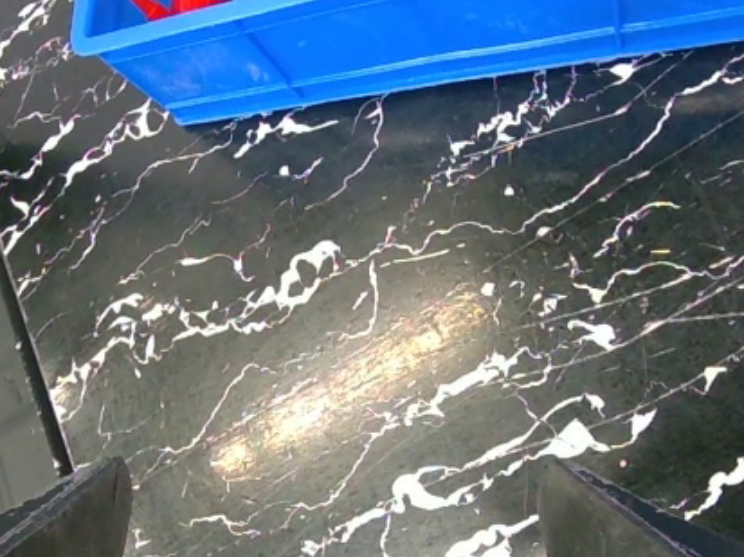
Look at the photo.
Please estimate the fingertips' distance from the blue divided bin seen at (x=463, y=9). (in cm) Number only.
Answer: 24.3
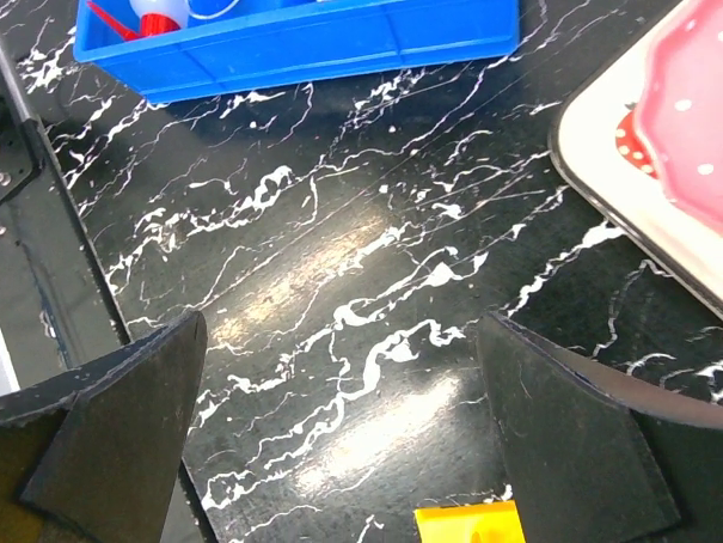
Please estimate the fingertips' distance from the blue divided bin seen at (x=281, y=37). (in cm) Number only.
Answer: 27.0
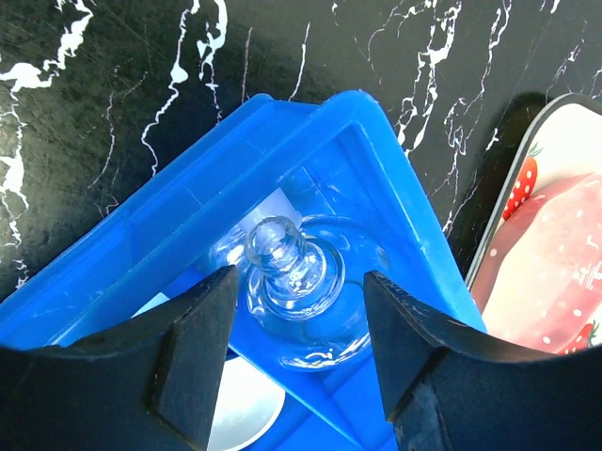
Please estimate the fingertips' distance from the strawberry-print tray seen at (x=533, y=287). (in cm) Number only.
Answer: 28.0
